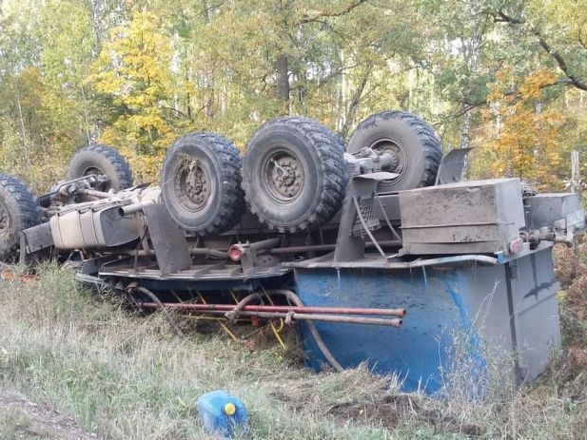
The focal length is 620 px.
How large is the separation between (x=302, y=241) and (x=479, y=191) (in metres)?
1.86

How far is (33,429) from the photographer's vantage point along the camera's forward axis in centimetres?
308

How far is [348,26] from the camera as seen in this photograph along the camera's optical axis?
13324 mm

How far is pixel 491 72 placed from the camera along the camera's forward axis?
12.1 m

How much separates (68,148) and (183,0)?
8.64m

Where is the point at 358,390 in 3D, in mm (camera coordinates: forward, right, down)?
(4483, 466, 1227)

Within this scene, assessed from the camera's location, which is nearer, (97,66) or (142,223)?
(142,223)

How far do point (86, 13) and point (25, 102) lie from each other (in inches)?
141

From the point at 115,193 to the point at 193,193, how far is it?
8.25 ft

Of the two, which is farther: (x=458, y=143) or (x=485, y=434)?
(x=458, y=143)

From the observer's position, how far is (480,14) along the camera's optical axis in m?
11.1

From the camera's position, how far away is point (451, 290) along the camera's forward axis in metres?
4.35

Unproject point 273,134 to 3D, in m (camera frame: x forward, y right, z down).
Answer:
(5.06, -0.16, -0.70)

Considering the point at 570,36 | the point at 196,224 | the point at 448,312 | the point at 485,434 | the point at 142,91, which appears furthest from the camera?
the point at 142,91

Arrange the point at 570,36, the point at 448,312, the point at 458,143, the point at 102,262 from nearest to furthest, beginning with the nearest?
the point at 448,312
the point at 102,262
the point at 570,36
the point at 458,143

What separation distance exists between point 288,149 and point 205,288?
164cm

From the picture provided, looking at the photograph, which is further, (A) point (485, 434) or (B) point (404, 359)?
(B) point (404, 359)

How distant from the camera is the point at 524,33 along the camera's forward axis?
35.7 feet

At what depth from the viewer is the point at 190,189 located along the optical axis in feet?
18.7

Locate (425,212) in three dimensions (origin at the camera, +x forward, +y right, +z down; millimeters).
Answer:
(4449, 946, -54)

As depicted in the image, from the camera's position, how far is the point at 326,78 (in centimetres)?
1536

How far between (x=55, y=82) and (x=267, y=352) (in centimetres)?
1652

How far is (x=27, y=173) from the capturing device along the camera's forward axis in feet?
44.8
